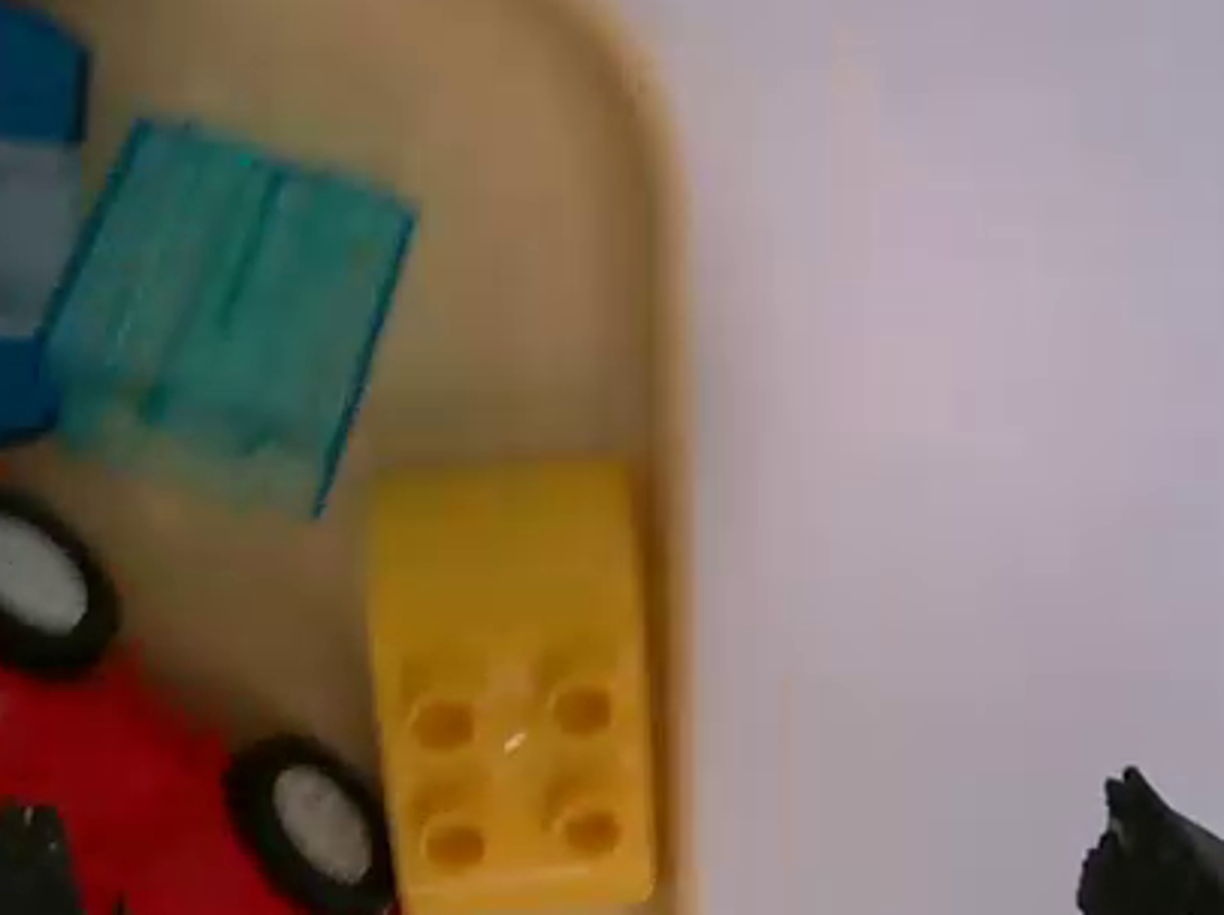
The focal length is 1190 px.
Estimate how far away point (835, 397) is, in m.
0.160
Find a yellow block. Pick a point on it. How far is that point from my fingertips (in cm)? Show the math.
Where the fingertips would meet: pixel (573, 871), depth ~ 9.5 cm
Yellow block: pixel (515, 687), depth ~ 14.1 cm
Forward = object depth - fingertip depth = 14.1 - 9.5 = 4.6 cm
Right of the fingertips ~ -0.7 cm
Down from the fingertips ~ -0.5 cm
Distance = sqrt(forward**2 + right**2 + down**2) = sqrt(4.6**2 + (-0.7)**2 + (-0.5)**2) = 4.7 cm
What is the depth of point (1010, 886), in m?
0.185
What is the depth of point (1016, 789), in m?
0.180
